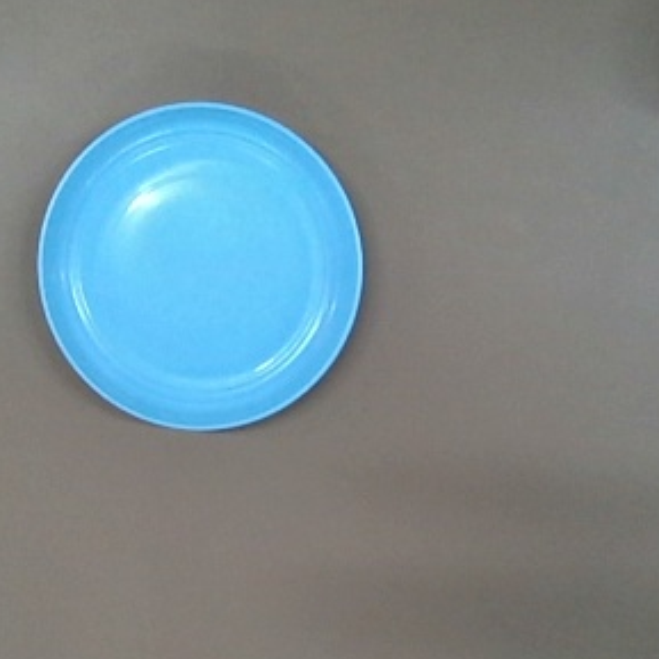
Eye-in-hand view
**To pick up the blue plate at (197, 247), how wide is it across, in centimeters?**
19.9

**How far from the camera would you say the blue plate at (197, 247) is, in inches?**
21.9

